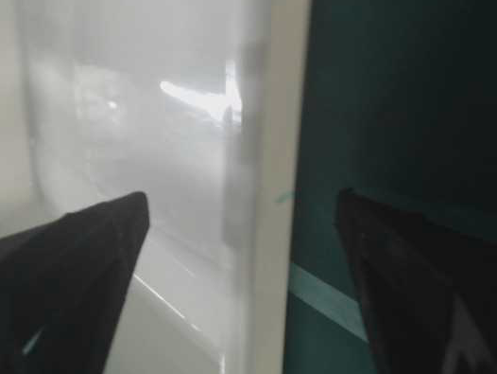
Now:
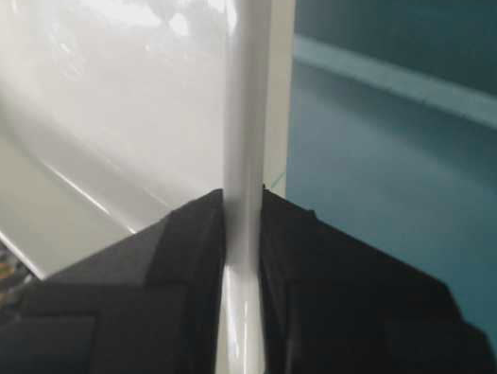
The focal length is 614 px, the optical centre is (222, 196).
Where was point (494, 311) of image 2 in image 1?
out of view
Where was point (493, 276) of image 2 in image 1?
out of view
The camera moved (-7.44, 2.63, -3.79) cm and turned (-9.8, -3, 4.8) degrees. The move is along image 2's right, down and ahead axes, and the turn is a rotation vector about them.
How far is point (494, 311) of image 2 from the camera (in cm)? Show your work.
In image 1: out of view, so can't triangulate
Depth by eye: about 28.9 cm
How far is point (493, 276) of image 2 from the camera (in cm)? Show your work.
In image 1: out of view, so can't triangulate
Depth by eye: about 28.1 cm
